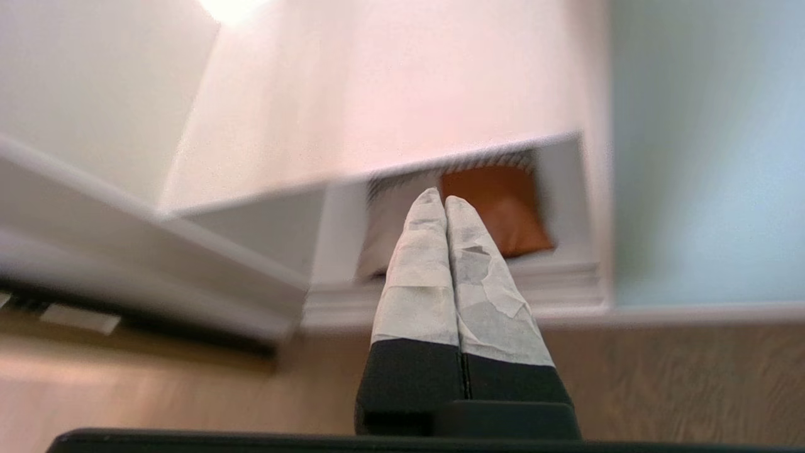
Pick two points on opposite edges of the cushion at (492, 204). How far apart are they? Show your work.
Actual span ≈ 20.4 cm
Edge pixels: (482, 166), (508, 258)
Span in the image = sqrt((508 - 482)^2 + (258 - 166)^2) = 96 px
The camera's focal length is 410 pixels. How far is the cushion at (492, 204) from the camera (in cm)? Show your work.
Depth = focal length * actual span / span in the image = 410 * 20.4 / 96 = 87.1 cm
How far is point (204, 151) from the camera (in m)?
0.723
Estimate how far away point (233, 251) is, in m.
0.878
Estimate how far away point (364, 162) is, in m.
0.546
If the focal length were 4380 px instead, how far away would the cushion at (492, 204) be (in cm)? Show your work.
Depth = focal length * actual span / span in the image = 4380 * 20.4 / 96 = 930.8 cm
